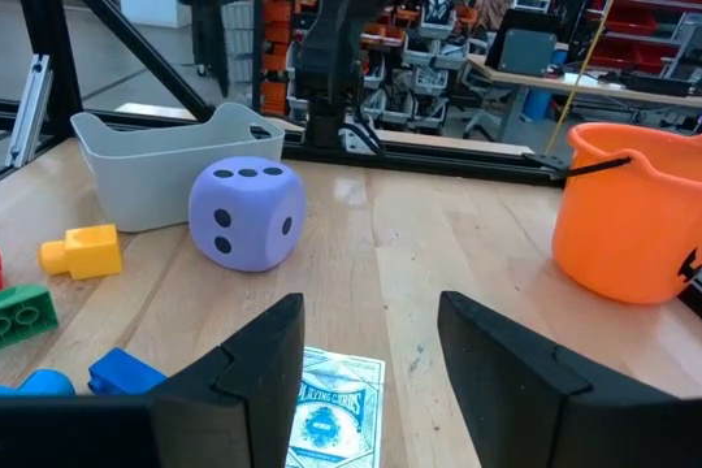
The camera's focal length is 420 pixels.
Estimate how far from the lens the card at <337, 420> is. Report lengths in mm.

238 mm

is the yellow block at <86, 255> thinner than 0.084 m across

Yes

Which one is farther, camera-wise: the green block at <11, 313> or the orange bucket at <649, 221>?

The orange bucket

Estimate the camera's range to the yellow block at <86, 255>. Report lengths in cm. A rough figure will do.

33 cm

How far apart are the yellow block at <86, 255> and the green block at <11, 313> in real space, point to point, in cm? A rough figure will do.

7 cm

